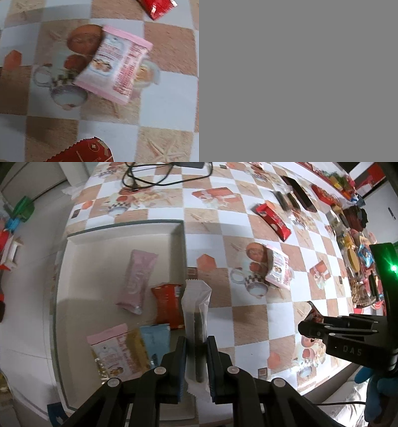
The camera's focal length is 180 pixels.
1. Can you tell how far the pink snack bag at pixel (114, 67) is from the camera?
18 centimeters
2. Report the depth value at the checked desk at pixel (171, 95).
19 centimeters
3. ok so the spot at (48, 16) and the spot at (61, 144), which one is further away from the camera in this shot
the spot at (48, 16)
4. What's the range from the camera to the spot at (67, 88)?
20 centimeters
5. What's the z-distance of the spot at (188, 128) from the camera?
18 centimeters
6. Is the spot at (33, 92) farther from the camera than the spot at (159, 138), or is it the other way around?
the spot at (33, 92)
